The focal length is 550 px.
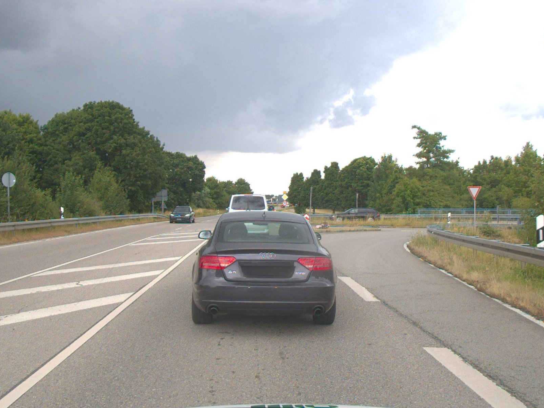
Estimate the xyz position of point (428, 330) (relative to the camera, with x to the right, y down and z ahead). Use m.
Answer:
(1.93, 1.48, 6.79)

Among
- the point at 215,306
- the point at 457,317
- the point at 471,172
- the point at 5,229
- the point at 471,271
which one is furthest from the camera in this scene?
the point at 471,172

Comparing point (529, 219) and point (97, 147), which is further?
point (97, 147)

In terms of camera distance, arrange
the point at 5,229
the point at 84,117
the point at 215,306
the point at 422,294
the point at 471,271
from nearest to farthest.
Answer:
the point at 215,306 < the point at 422,294 < the point at 471,271 < the point at 5,229 < the point at 84,117

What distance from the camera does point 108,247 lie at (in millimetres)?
19335

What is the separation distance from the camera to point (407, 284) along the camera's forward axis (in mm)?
10720

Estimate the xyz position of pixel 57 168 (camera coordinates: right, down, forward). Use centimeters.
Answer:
(-2172, -345, 5541)

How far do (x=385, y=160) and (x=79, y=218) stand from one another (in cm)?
5492

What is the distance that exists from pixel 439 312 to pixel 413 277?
3816mm

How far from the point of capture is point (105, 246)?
2004 centimetres

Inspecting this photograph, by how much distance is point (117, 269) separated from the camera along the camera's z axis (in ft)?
42.2

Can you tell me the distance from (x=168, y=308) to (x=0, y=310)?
2.36 meters

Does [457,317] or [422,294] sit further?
[422,294]

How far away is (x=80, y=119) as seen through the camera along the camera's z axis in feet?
193

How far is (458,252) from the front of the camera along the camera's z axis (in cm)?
1495

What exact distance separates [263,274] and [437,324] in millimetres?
2551

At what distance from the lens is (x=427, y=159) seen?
62.7 metres

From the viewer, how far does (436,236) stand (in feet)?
66.3

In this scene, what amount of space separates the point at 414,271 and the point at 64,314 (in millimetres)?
8256

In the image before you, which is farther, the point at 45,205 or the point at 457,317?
the point at 45,205

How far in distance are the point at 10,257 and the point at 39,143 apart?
47.8 meters

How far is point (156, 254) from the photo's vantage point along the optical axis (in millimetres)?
16678

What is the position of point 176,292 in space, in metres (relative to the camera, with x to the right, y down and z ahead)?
(-1.65, 1.47, 9.52)
